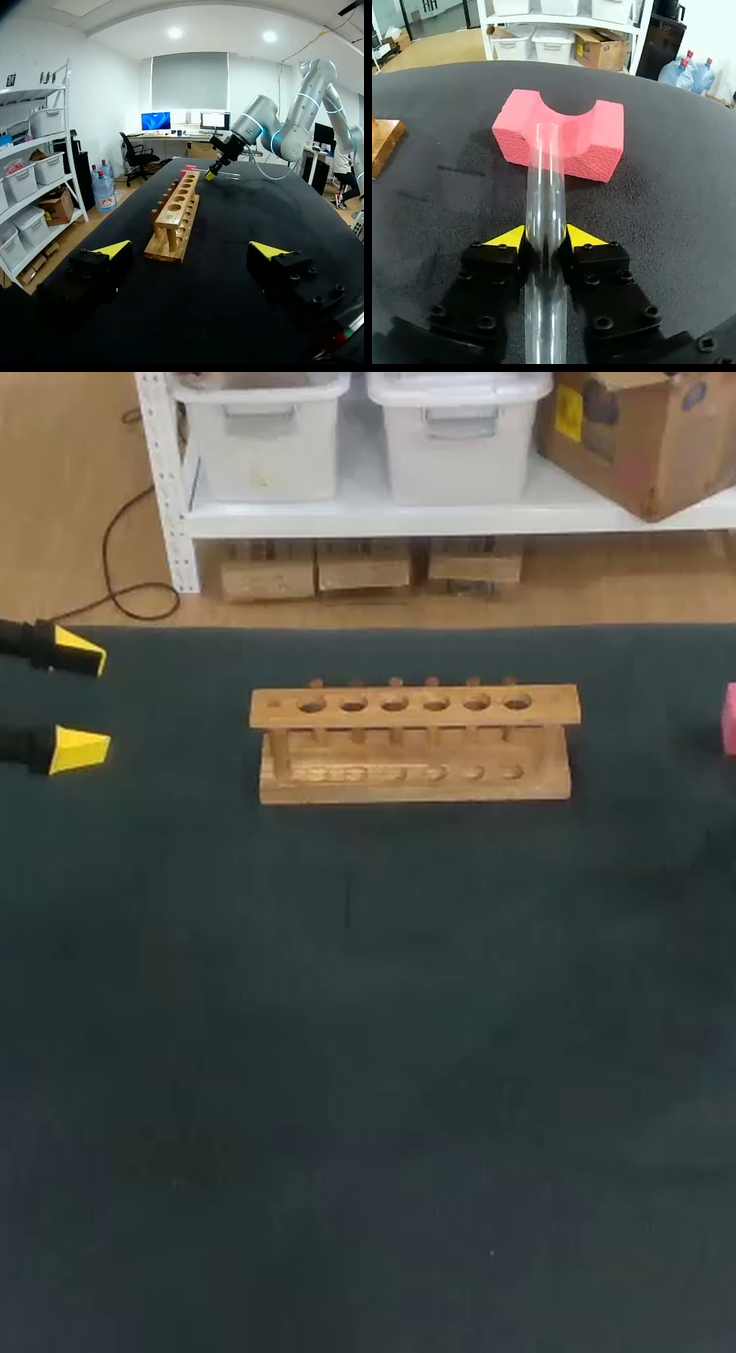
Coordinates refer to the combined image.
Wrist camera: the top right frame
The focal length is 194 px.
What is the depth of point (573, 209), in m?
0.126
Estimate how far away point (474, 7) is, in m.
2.319
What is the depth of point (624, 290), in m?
0.056
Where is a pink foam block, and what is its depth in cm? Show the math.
Position in the image: (592, 141)
Opposite edges: (494, 121), (622, 145)
Apparent size = √((622 − 494)² + (145 − 121)²) = 130 px
Physical size ≈ 8.0 cm
Depth = focal length × physical size / apparent size = 194 × 8.0 / 130 = 11.9 cm
